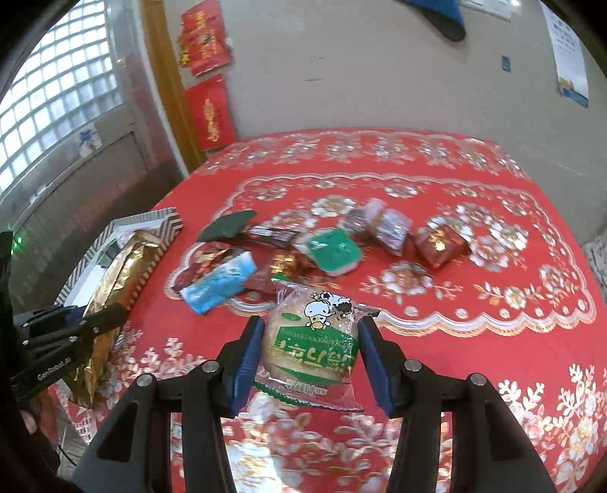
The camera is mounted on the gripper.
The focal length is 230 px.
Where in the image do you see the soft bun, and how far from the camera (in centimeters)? (315, 341), 10 centimetres
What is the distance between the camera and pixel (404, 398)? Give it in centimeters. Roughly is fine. Close to 6 centimetres.
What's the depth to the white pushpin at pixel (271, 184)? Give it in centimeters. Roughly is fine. I'd need a view that shows the white pushpin, and this one doesn't.
